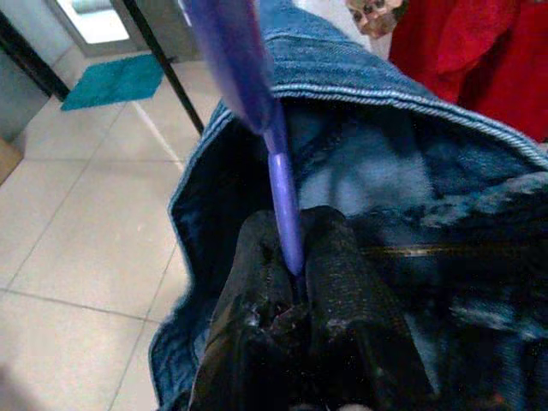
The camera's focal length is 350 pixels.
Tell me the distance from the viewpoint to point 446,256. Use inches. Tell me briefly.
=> The depth is 4.8 in.
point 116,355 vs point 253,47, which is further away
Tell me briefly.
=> Farther: point 116,355
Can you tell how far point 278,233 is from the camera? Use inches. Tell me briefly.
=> About 2.9 in.
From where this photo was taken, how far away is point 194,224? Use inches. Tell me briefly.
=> It's roughly 4.8 in from the lens.
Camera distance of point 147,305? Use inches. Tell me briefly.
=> 34.4 in.
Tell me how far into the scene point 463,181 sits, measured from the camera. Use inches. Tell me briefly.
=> I'd say 4.5 in.
